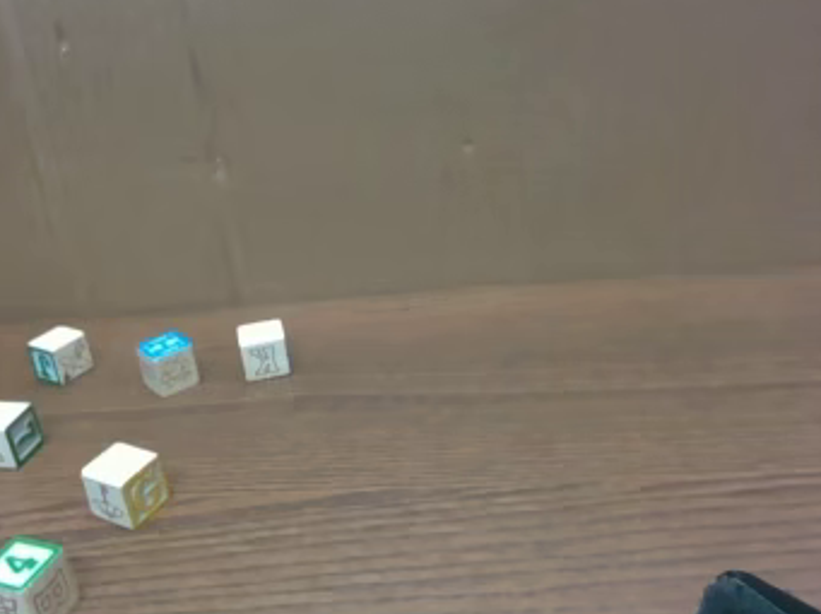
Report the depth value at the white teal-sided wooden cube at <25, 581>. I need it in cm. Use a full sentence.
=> The distance from the camera to the white teal-sided wooden cube at <25, 581> is 33 cm.
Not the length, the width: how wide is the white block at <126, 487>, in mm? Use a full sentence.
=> The white block at <126, 487> is approximately 45 mm in width.
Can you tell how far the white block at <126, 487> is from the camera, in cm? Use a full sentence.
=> Measured from the camera, the white block at <126, 487> is 39 cm away.
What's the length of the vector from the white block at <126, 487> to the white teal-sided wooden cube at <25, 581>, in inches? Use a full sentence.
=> The white teal-sided wooden cube at <25, 581> lies at a distance from the white block at <126, 487> of about 3 in.
